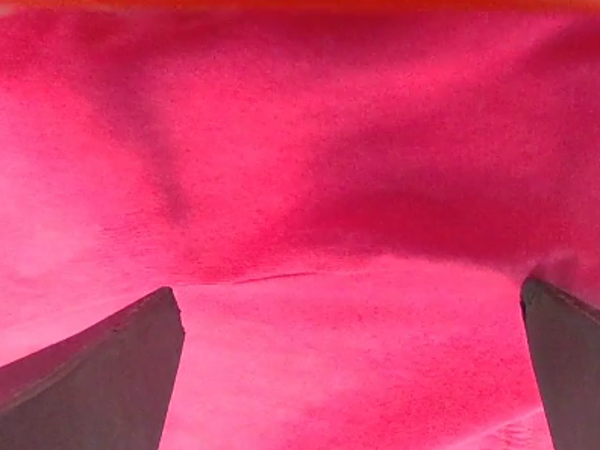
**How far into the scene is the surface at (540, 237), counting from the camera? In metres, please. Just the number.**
0.144

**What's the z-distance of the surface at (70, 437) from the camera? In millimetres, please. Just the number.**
95

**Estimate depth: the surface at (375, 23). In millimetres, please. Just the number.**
128

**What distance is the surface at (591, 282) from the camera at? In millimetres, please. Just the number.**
147

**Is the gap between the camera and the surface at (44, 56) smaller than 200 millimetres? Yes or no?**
Yes

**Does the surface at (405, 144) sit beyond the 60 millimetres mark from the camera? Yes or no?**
Yes

